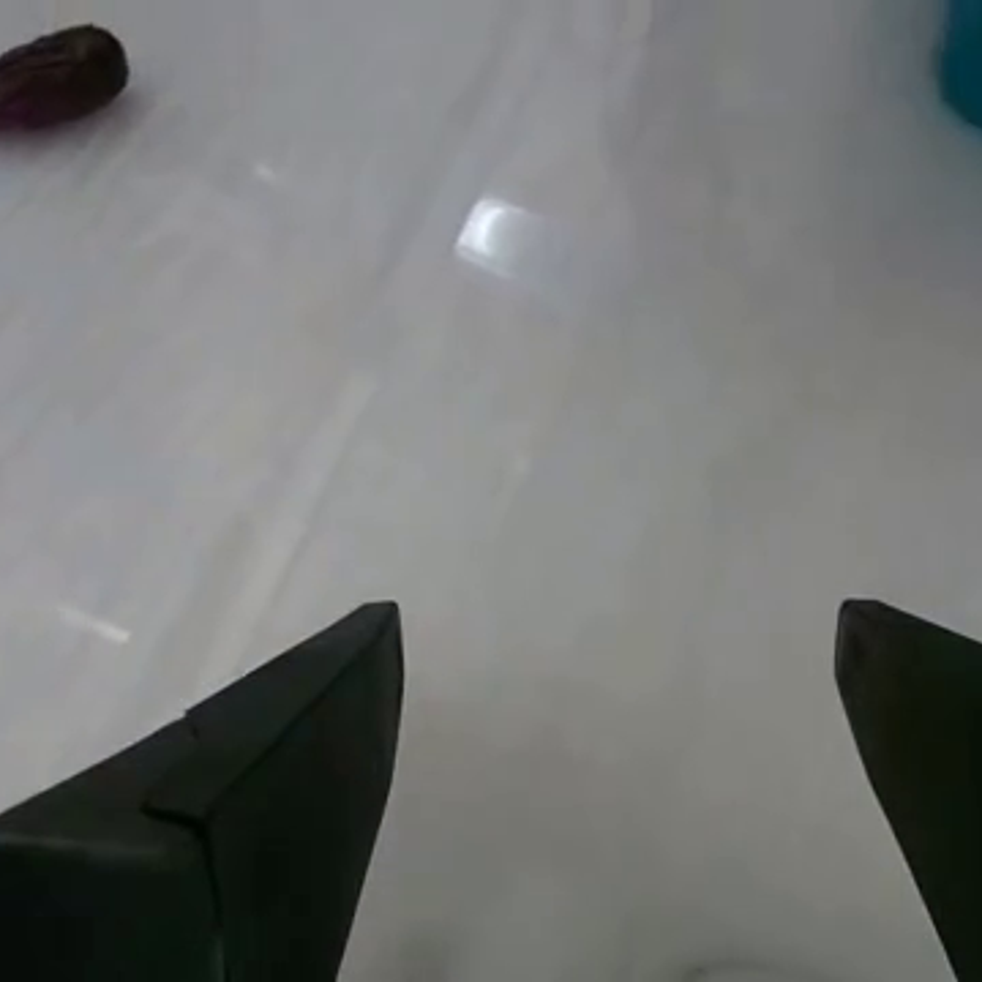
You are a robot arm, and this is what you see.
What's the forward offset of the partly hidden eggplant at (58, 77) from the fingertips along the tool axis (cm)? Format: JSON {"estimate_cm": 17.1}
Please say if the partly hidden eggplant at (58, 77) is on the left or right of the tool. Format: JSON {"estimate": "left"}
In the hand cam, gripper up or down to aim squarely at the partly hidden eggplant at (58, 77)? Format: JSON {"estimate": "up"}
